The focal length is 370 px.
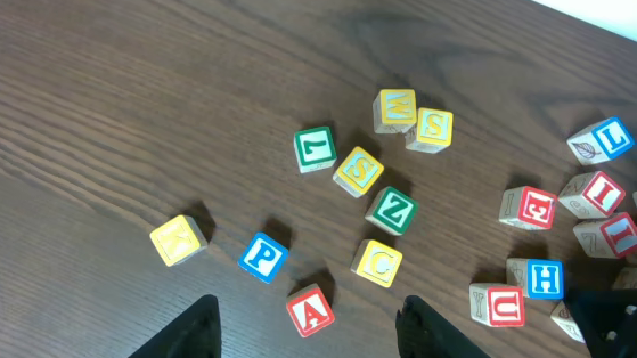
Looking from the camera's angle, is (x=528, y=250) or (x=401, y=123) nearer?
(x=401, y=123)

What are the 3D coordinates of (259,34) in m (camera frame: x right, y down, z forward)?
(-0.057, -0.137, 0.353)

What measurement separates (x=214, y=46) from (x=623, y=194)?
1.268 feet

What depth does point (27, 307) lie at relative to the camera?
0.296m

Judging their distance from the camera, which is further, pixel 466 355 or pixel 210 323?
pixel 210 323

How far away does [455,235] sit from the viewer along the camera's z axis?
1.102 feet

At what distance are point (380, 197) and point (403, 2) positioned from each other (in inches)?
7.93

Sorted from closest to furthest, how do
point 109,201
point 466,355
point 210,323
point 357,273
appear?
point 466,355 → point 210,323 → point 357,273 → point 109,201

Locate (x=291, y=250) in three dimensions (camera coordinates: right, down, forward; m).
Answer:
(-0.024, 0.062, 0.322)

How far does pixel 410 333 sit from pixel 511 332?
299 millimetres

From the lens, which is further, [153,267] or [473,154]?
[473,154]

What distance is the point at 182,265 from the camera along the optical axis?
312 millimetres

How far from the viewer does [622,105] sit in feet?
1.216

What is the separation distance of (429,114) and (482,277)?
15.2cm

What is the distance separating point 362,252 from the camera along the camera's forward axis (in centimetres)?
30.1

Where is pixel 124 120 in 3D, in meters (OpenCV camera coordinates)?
(-0.175, -0.053, 0.329)

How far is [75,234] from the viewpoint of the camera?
1.014 feet

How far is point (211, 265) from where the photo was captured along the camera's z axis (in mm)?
314

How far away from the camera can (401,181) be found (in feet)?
1.115

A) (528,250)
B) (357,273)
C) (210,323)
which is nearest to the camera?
(210,323)

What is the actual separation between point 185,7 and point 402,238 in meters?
0.298

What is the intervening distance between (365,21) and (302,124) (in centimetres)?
12.2

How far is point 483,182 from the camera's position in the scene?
34.6 centimetres
